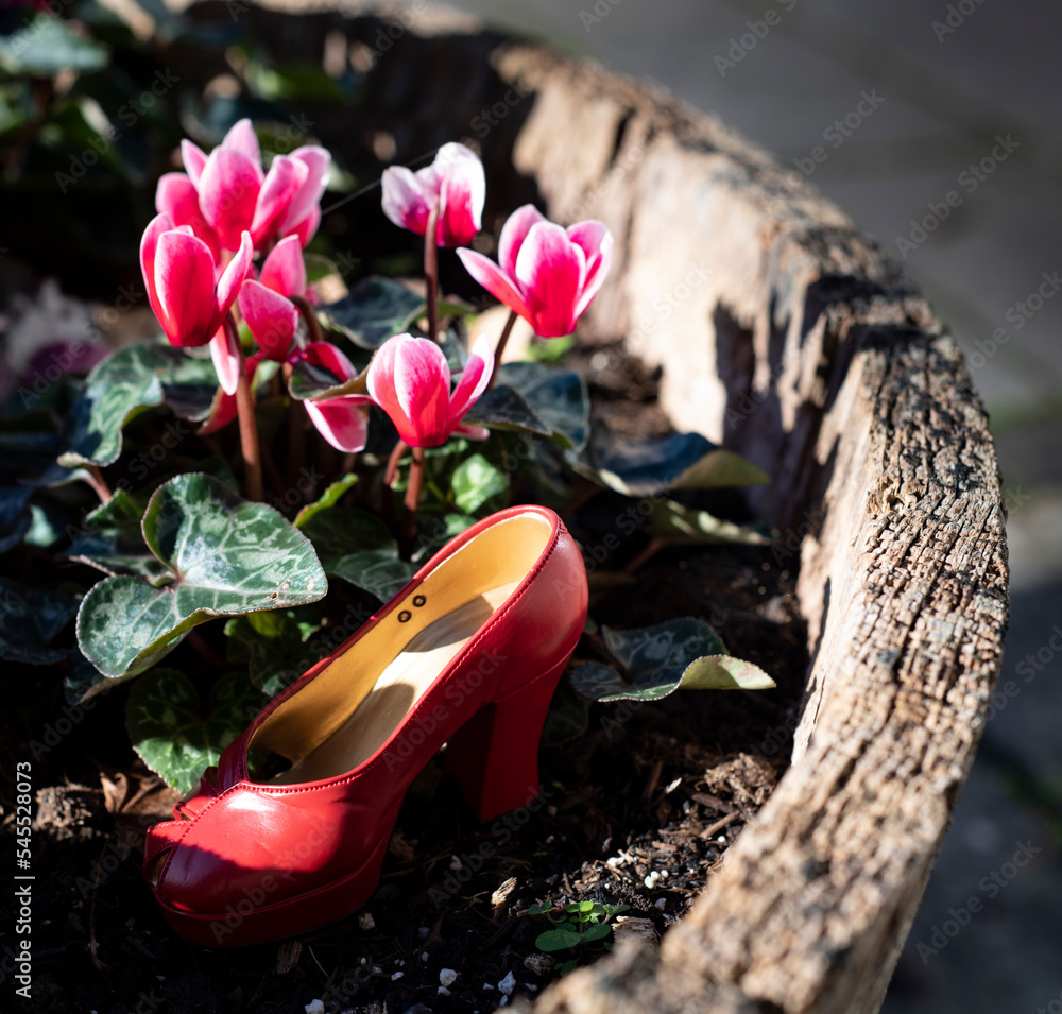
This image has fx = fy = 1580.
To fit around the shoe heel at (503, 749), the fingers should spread 23 mm.
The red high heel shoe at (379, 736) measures 58 mm across.
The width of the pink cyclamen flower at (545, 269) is 38 mm.
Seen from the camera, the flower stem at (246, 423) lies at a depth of 440 mm.
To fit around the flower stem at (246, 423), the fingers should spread 4 mm.
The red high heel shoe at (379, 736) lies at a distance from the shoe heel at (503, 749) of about 37 mm.
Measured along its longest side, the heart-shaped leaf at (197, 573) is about 64 mm.
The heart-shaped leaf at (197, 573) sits 421 mm from the camera.
